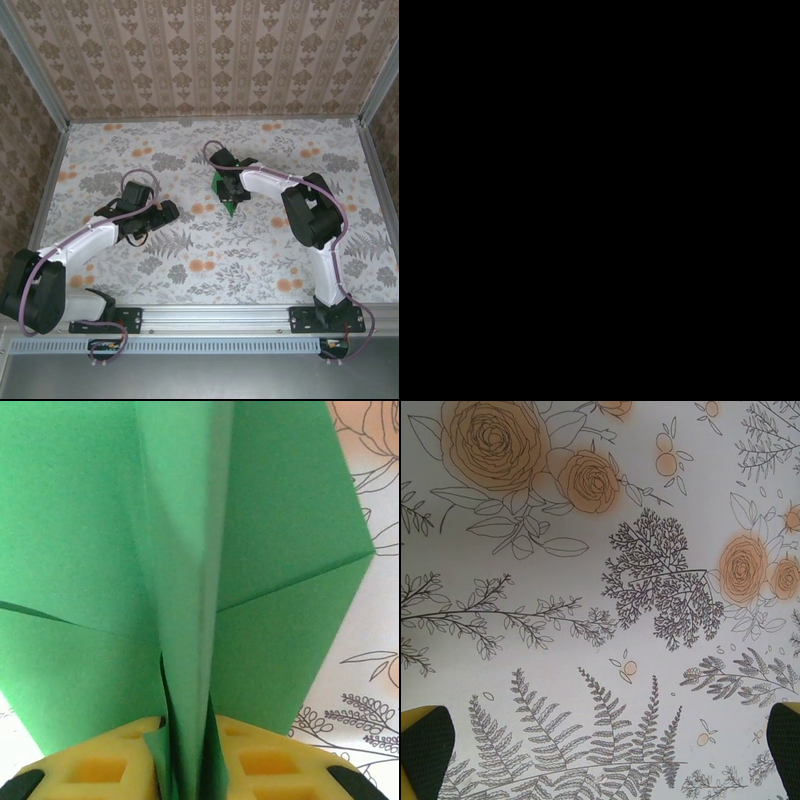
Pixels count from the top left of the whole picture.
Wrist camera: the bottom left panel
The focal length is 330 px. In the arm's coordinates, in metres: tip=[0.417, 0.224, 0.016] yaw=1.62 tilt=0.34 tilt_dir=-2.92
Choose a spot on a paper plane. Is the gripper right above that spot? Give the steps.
Paper plane: pixel (74, 554)
Spot straight below the gripper: (183, 730)
Offset right in the image: about -0.028 m
Offset up in the image: about 0.050 m
Image right, in the arm's axes = (cos(yaw), sin(yaw)) = (cos(1.62), sin(1.62)) = (-0.049, 0.999)
Image up, in the arm's axes = (-sin(yaw), cos(yaw)) = (-0.999, -0.049)
Move = offset right * image right + offset up * image up = -0.028 * (-0.049, 0.999) + 0.050 * (-0.999, -0.049) = (-0.049, -0.030) m
New position = tip + move = (0.417, 0.224) + (-0.049, -0.030) = (0.368, 0.194) m
Length of the move = sqrt((-0.049)^2 + (-0.030)^2) = 0.057 m
Lined up (within 0.02 m)? 0.057 >= 0.02, so no
